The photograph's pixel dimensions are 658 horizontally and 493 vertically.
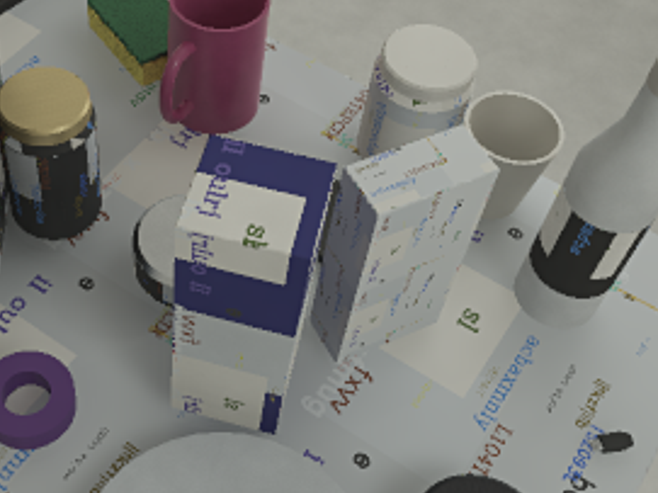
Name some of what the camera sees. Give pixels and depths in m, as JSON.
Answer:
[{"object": "mug", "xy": [214, 57], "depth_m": 0.763}, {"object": "box", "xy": [244, 278], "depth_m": 0.547}]

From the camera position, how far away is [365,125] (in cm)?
80.7

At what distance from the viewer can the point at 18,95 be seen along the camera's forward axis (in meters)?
0.670

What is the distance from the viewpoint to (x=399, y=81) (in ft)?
2.454

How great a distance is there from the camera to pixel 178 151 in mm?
816

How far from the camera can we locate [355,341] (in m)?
0.707

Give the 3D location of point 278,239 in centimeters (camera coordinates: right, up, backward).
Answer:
(-2.7, 0.4, -52.7)

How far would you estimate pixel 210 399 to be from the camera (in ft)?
2.177

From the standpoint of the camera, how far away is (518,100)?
0.792 m

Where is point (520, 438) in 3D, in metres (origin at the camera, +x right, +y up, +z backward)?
(0.125, -0.128, -0.709)

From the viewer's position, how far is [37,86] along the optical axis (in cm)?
67.7
